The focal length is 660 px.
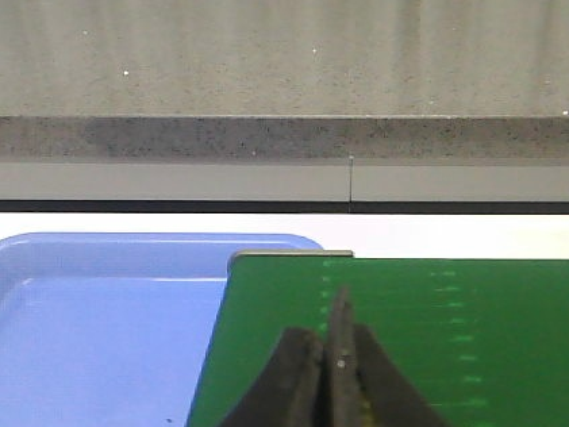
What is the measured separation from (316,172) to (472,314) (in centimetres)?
23.6

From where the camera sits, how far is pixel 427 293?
38.2cm

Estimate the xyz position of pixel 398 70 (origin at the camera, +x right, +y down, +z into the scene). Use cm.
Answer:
(10.8, -13.5, 62.9)

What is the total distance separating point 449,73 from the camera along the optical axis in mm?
618

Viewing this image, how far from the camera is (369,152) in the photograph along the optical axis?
55.3cm

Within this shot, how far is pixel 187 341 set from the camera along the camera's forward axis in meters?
0.451

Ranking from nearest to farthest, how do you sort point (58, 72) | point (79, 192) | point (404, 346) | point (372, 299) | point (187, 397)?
point (404, 346)
point (372, 299)
point (187, 397)
point (79, 192)
point (58, 72)

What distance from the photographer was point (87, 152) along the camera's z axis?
1.889ft

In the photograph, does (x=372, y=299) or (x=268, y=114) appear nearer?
(x=372, y=299)

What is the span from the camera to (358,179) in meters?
0.567

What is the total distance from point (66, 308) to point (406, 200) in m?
0.286

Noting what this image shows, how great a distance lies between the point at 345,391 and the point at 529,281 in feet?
1.070

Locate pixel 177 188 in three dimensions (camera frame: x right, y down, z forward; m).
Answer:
(-0.093, -0.022, 0.587)

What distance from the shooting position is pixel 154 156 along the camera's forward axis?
22.51 inches

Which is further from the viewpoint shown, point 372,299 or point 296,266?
point 296,266

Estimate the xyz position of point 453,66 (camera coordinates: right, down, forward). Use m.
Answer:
(0.163, -0.142, 0.638)

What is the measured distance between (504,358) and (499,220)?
0.851 ft

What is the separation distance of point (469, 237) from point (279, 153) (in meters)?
0.175

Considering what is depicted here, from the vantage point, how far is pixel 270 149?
560 millimetres

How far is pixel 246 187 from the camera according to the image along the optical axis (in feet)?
1.908

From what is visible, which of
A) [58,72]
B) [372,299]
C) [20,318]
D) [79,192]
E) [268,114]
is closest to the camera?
[372,299]

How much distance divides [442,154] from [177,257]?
230 millimetres
